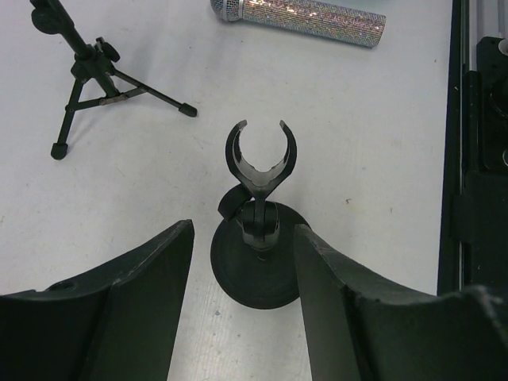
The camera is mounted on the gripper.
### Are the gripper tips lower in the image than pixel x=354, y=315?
no

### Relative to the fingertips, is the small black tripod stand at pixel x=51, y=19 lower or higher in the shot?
higher

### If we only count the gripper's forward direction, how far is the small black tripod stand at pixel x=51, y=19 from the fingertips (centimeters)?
around 19.2 centimeters

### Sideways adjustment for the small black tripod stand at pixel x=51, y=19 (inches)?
left by 6.5 inches

